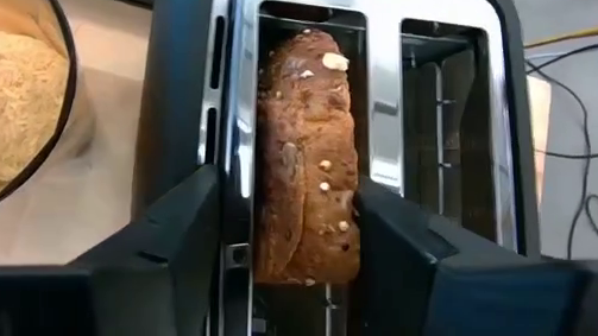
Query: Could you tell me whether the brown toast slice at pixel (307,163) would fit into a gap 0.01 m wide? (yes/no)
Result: no
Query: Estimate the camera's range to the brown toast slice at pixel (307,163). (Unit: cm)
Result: I'd say 9.2 cm.
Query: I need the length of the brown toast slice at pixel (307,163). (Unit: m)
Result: It comes to about 0.067 m.
